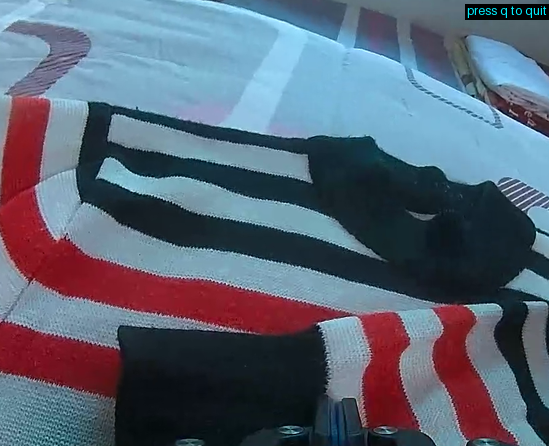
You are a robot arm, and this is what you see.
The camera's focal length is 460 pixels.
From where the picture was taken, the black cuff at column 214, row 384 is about 13 centimeters away.
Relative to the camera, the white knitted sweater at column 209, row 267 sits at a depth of 18 centimeters.
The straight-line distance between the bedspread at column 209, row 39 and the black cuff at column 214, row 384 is 31 centimeters.
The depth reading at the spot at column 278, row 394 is 14 centimeters.
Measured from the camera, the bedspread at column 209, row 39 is 36 centimeters away.
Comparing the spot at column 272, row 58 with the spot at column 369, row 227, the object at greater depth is the spot at column 272, row 58.
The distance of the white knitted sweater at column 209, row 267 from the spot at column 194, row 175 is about 6 centimeters.
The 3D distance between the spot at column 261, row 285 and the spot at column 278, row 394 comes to 5 centimeters.
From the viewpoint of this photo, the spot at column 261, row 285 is 18 centimeters away.
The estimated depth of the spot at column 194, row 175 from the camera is 22 centimeters.
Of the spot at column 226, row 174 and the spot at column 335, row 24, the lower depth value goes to the spot at column 226, row 174.
